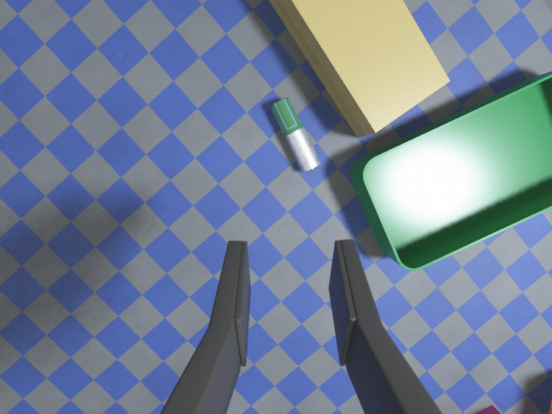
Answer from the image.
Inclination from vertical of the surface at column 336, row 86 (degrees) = 0
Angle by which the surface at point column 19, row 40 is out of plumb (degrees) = 90
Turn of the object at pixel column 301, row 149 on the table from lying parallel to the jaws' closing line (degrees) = 64
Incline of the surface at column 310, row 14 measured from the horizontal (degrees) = 0
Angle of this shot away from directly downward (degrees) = 8
